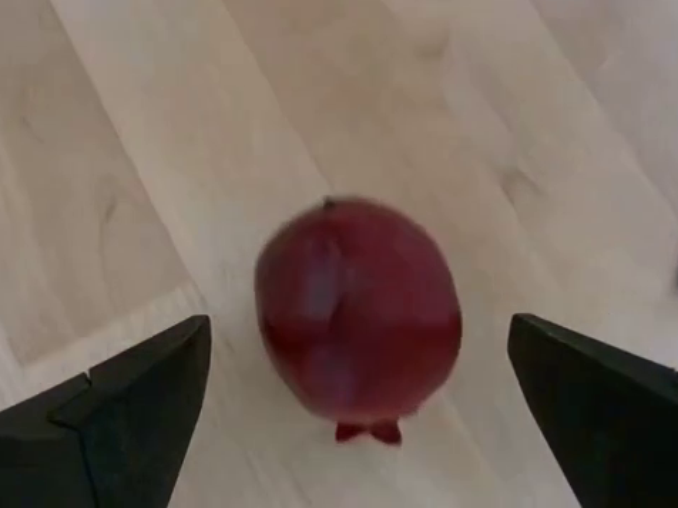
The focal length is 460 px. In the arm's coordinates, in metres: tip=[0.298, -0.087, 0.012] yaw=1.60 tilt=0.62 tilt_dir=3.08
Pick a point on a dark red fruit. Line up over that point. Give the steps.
Dark red fruit: at (355, 285)
Spot straight below the gripper: (358, 333)
Offset right in the picture ≈ -0.005 m
Offset up in the picture ≈ 0.006 m
Picture right, in the arm's axes = (cos(yaw), sin(yaw)) = (cos(1.60), sin(1.60)) = (-0.029, 1.000)
Picture up, in the arm's axes = (-sin(yaw), cos(yaw)) = (-1.000, -0.029)
Move = offset right · picture right + offset up · picture up = -0.005 · (-0.029, 1.000) + 0.006 · (-1.000, -0.029) = (-0.006, -0.005) m
Target = tip + move = (0.298, -0.087) + (-0.006, -0.005) = (0.292, -0.092) m
Distance to move = √((-0.006)² + (-0.005)²) = 0.008 m
Lined up before the move (within 0.02 m)? 0.008 < 0.02, so yes
